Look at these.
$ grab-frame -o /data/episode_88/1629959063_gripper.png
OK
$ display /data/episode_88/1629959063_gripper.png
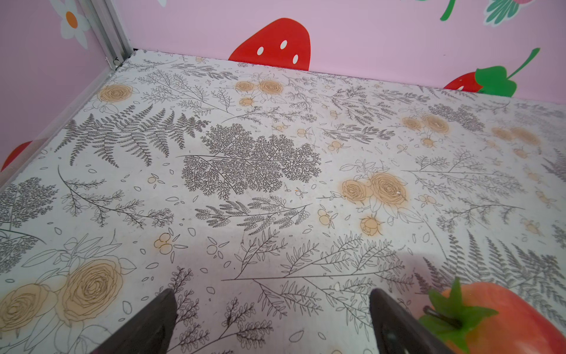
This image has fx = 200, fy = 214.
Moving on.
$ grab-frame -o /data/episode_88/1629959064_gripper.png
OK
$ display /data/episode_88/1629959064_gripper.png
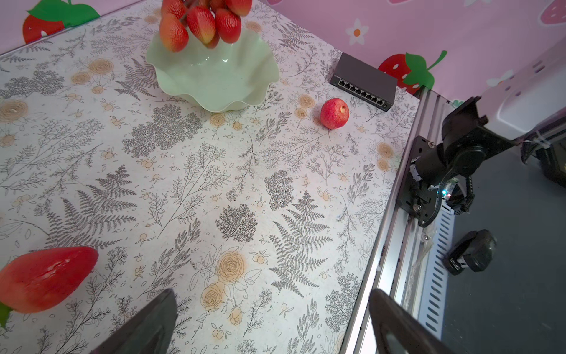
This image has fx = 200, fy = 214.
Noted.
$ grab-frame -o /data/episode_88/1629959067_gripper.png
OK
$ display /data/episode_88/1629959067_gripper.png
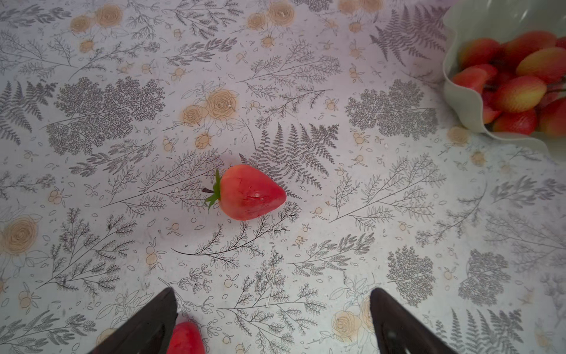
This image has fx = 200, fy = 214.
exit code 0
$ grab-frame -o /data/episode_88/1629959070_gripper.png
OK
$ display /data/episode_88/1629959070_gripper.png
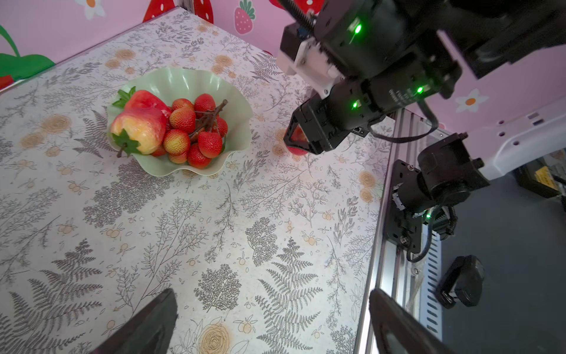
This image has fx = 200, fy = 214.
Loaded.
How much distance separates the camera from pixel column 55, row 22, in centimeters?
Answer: 38.7 cm
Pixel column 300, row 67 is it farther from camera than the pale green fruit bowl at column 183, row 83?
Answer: no
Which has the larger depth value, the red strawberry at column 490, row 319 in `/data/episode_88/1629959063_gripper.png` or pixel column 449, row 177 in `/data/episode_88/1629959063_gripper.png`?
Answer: pixel column 449, row 177 in `/data/episode_88/1629959063_gripper.png`
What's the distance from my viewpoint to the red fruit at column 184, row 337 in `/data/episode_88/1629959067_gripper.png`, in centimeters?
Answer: 19.8 cm
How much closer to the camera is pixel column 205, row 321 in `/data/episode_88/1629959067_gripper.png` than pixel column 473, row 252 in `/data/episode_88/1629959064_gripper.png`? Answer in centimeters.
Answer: 10.6 cm
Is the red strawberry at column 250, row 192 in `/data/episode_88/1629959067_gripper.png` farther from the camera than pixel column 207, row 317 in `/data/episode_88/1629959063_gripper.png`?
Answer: yes
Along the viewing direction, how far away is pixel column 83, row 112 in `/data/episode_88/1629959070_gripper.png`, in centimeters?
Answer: 36.5 cm
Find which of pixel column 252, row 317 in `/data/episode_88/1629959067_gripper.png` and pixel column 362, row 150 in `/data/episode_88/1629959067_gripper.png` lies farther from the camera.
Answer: pixel column 362, row 150 in `/data/episode_88/1629959067_gripper.png`
